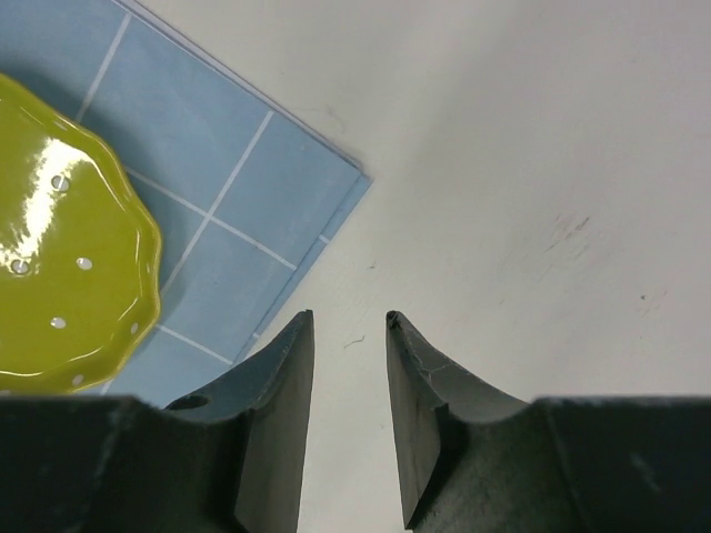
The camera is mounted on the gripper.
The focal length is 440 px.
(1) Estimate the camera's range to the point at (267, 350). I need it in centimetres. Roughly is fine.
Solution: 11 cm
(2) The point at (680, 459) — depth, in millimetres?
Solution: 31 mm
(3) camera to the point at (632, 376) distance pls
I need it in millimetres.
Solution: 379 mm
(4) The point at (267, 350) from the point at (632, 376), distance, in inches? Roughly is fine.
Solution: 15 in
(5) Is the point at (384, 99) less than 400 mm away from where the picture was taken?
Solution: Yes
